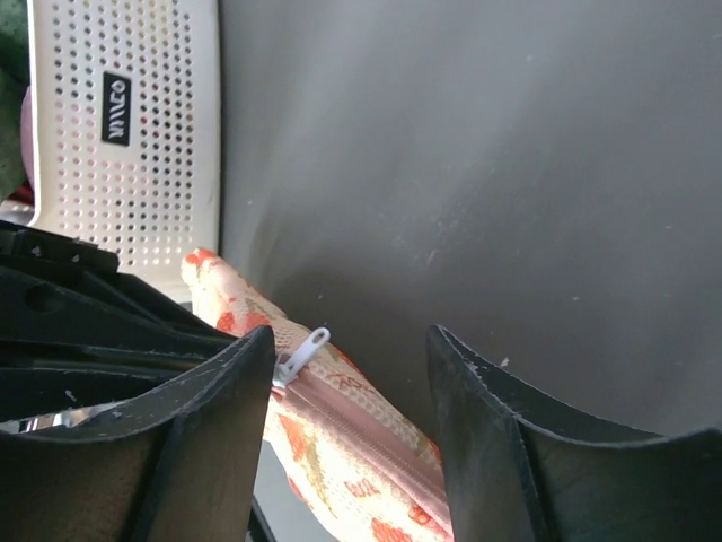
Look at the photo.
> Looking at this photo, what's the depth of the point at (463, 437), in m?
about 0.101 m
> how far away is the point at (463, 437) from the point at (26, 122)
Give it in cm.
about 42.0 cm
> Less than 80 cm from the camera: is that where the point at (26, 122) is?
yes
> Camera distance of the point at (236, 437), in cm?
about 10.1 cm
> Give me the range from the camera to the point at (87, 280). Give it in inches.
about 6.5 in
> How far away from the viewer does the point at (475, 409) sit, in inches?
about 3.6 in
